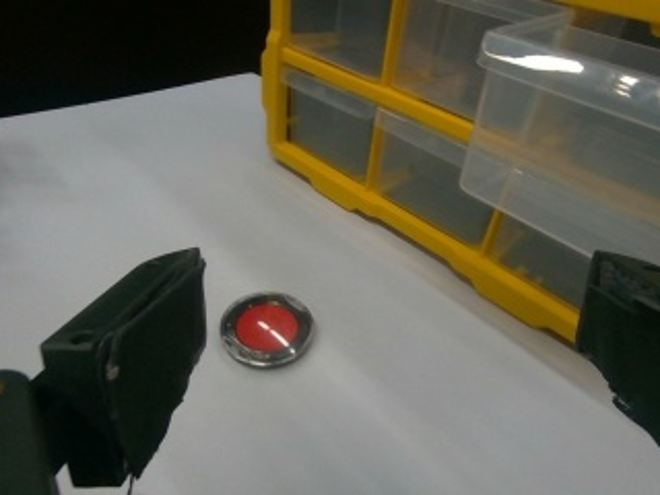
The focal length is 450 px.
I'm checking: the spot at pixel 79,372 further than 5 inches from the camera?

No

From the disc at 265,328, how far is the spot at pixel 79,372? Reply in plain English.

The 3D distance between the disc at 265,328 and the spot at pixel 79,372 comes to 9.4 inches.

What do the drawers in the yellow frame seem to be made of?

Clear plastic

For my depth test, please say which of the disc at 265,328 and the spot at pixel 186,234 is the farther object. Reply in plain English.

Between the disc at 265,328 and the spot at pixel 186,234, the greater distance from the camera belongs to the spot at pixel 186,234.

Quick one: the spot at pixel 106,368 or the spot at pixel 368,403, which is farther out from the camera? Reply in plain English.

Depth comparison of the spot at pixel 368,403 and the spot at pixel 106,368: the farther is the spot at pixel 368,403.

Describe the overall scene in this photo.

A small round object with a red center and a shiny silver rim lies on a white surface between two dark gripper fingers. Behind it stands a yellow-framed storage unit with see-through drawers, one of which is pulled out. The background beyond the surface is dark.

